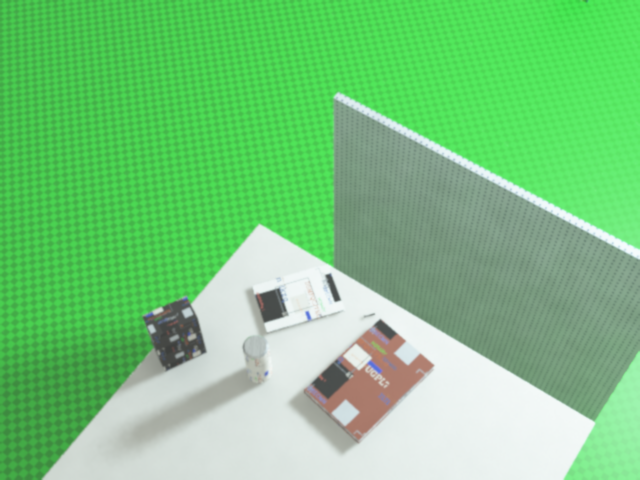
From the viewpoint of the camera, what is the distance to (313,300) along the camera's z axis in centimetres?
216.6

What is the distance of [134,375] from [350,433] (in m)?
0.480

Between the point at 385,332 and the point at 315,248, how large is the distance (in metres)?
1.154

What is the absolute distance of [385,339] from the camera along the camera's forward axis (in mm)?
2101

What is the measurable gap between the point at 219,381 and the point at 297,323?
8.37 inches

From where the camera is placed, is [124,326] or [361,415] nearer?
[361,415]

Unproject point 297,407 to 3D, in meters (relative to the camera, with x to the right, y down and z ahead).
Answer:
(-0.047, 0.352, 2.045)

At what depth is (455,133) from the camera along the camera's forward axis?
11.424 ft

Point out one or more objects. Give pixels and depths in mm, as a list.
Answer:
- can (257, 358): 1963 mm
- book (298, 298): 2169 mm

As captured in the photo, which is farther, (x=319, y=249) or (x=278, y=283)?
(x=319, y=249)

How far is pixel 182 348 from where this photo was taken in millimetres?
2043

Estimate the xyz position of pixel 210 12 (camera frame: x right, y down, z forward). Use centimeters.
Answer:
(-42.8, -88.8, 380.4)

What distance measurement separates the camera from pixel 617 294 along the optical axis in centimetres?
222.0

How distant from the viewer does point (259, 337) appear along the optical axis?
1983 mm

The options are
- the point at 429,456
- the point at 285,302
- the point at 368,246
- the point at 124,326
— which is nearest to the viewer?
the point at 429,456

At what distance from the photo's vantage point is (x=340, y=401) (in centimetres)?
202.8

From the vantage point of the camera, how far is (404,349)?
2.088 metres

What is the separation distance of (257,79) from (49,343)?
1242mm
